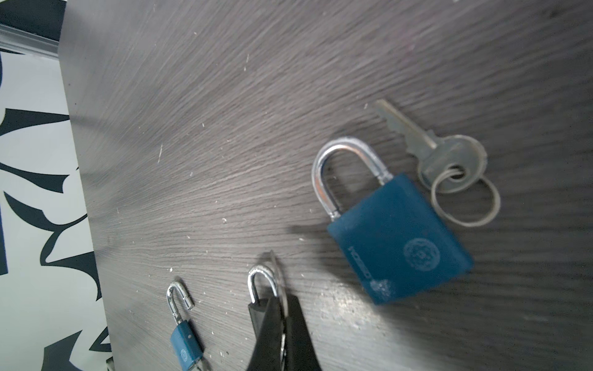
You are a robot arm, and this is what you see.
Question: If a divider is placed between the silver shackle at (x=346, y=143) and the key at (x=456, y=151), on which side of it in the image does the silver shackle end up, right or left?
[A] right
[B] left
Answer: [B] left

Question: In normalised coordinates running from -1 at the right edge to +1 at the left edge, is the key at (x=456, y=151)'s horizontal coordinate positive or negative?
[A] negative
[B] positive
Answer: [A] negative

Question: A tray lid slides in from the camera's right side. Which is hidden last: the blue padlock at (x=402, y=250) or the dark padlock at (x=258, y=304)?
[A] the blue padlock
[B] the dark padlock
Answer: [B] the dark padlock

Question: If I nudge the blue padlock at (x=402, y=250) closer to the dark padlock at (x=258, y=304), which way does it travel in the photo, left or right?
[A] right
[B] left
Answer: [B] left

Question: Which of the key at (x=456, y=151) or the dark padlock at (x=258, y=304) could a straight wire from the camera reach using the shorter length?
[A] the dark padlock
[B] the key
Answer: [B] the key

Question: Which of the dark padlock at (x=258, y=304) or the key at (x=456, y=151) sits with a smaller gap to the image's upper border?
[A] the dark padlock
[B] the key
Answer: [B] the key

